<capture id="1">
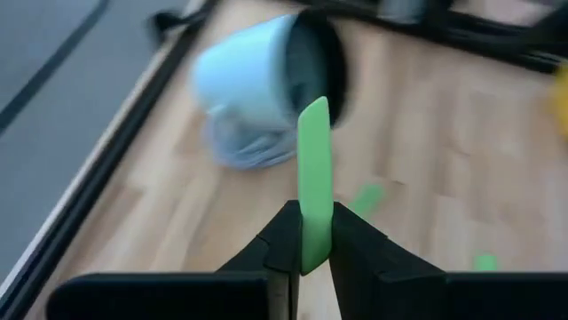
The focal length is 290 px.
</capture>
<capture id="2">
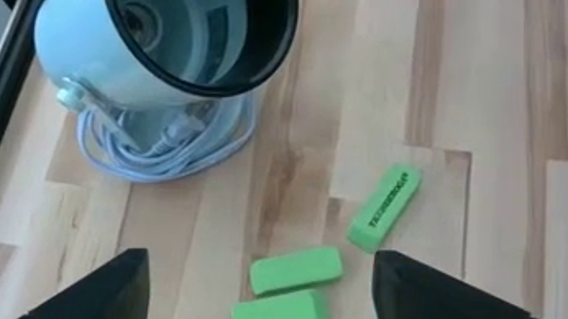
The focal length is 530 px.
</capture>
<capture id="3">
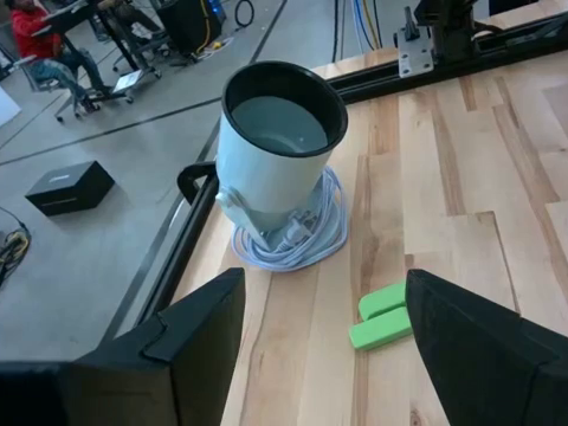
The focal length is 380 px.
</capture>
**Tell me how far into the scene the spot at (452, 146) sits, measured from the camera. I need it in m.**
Approximately 0.461 metres.

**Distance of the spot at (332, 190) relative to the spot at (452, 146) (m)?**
Approximately 0.161 metres.

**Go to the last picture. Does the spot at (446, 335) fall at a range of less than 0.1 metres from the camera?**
Yes.

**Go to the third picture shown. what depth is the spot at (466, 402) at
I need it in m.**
Approximately 0.075 metres.

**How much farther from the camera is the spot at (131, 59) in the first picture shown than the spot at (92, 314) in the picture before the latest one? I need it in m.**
1.459 metres.

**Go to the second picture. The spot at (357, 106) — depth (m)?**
Approximately 0.394 metres.

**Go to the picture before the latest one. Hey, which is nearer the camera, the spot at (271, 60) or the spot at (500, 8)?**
The spot at (271, 60).

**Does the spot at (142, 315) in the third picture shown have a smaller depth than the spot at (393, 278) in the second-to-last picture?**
No.

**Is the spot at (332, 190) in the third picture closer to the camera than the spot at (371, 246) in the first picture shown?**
No.

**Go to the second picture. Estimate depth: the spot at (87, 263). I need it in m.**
Approximately 0.369 metres.

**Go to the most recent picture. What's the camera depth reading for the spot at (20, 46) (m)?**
Approximately 3.514 metres.

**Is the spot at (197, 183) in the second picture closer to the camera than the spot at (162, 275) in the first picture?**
No.

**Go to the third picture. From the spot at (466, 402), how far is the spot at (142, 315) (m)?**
Approximately 0.419 metres.

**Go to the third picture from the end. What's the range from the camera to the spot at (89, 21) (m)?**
Approximately 1.620 metres.

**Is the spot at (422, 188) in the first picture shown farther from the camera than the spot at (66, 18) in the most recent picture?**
No.

